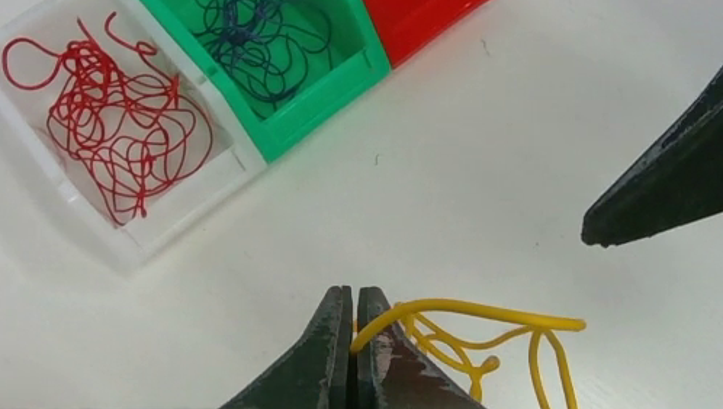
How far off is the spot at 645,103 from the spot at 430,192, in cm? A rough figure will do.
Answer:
I'd say 19 centimeters.
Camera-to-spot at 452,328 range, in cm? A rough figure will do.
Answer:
Roughly 45 centimeters.
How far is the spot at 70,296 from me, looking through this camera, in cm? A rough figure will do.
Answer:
45 centimeters, roughly.
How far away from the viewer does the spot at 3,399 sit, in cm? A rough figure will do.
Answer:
43 centimeters.
